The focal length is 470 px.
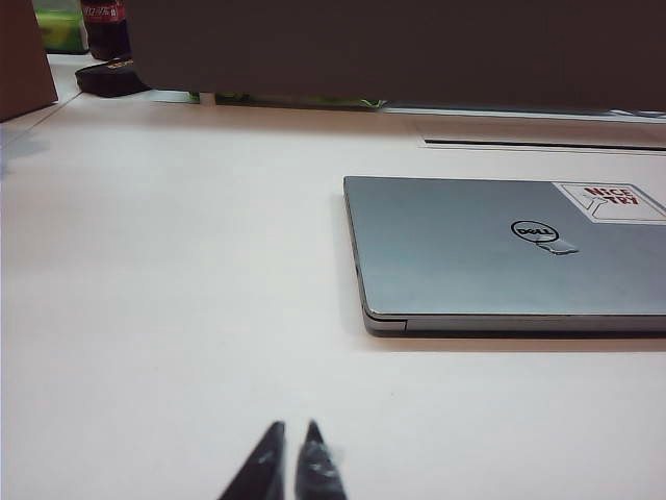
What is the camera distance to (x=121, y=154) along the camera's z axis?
21.97 inches

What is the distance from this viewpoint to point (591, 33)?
2.295 ft

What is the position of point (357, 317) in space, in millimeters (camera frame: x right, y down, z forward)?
(11, 48, 340)

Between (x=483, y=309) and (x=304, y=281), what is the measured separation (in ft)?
0.447

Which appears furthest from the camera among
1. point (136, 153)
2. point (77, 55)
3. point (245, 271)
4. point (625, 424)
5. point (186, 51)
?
point (77, 55)

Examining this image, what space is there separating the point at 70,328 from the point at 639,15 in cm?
81.8

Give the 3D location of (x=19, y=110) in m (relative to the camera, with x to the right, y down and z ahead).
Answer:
(-0.437, -0.190, 0.641)

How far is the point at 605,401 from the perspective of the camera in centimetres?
28.8

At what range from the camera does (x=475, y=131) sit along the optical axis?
0.710 meters

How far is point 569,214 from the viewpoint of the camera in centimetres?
45.3

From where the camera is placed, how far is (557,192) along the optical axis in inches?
19.47

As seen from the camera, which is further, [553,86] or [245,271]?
[553,86]

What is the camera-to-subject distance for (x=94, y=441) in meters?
0.246

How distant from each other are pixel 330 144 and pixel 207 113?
211 mm

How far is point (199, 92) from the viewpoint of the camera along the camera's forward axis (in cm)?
73.0

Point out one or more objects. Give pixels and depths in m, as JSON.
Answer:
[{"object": "round logo", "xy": [536, 232], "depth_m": 0.418}, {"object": "laptop", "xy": [500, 324], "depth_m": 0.323}]

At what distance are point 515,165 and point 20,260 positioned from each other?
0.543 metres

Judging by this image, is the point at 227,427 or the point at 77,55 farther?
the point at 77,55
